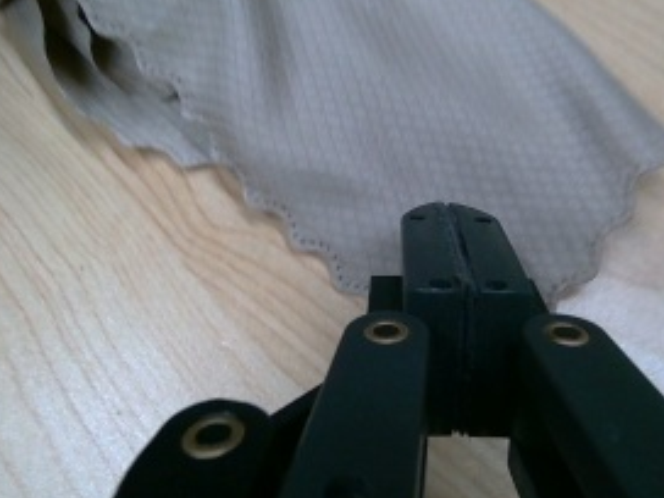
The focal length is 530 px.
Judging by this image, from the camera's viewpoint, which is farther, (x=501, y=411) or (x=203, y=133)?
(x=203, y=133)

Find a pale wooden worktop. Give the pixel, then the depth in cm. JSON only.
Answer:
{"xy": [35, 333], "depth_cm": 12.2}

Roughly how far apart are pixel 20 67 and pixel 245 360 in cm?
10.6

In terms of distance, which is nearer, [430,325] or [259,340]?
[430,325]

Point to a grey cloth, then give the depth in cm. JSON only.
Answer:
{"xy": [374, 98], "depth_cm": 10.9}

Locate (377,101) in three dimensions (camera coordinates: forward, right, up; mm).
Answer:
(109, 10, 31)

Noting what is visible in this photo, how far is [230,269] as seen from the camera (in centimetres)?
12.2

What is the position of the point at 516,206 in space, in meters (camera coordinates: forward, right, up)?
(0.098, 0.035, 0.008)

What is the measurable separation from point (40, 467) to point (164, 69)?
0.266ft

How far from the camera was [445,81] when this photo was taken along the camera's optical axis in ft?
0.368

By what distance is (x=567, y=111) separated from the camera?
103 millimetres

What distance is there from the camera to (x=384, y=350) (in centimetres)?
6.7

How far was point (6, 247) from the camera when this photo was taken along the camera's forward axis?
0.431 feet

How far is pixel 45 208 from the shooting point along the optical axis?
0.134 meters

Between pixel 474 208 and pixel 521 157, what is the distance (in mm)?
14

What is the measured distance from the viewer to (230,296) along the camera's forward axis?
11.9 cm

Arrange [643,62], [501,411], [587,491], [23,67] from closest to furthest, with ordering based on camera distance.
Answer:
[587,491] < [501,411] < [643,62] < [23,67]

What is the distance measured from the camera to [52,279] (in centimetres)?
12.6
